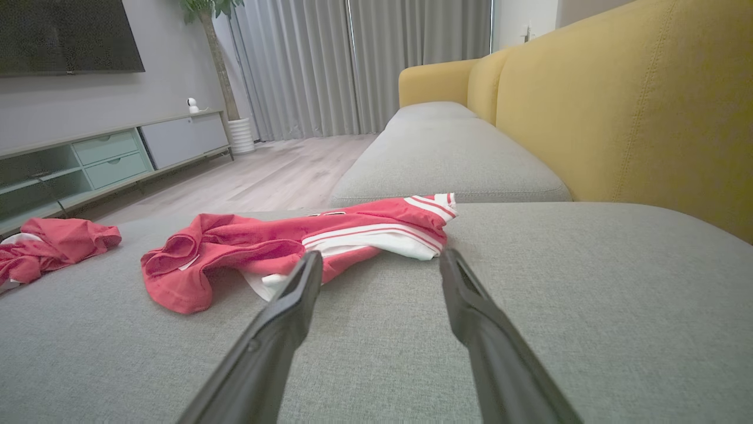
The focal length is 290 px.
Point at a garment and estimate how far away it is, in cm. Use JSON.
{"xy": [213, 234], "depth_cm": 37.1}
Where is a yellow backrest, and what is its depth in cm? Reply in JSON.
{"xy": [626, 92], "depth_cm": 47.3}
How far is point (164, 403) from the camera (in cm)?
20.0
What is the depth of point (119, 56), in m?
2.077
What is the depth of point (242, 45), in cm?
349.1
